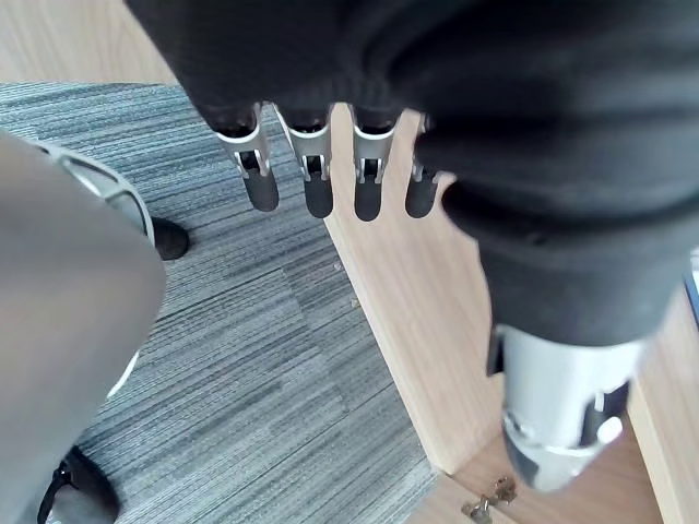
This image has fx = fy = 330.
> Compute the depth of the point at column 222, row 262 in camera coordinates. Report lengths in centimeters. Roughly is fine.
57 cm
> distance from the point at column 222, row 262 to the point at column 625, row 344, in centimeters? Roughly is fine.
59 cm
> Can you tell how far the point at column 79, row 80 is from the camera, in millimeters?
451 mm
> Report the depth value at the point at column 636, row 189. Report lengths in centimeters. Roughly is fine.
4 cm
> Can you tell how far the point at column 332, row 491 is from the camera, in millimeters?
616 mm
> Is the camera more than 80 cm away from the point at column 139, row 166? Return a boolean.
false
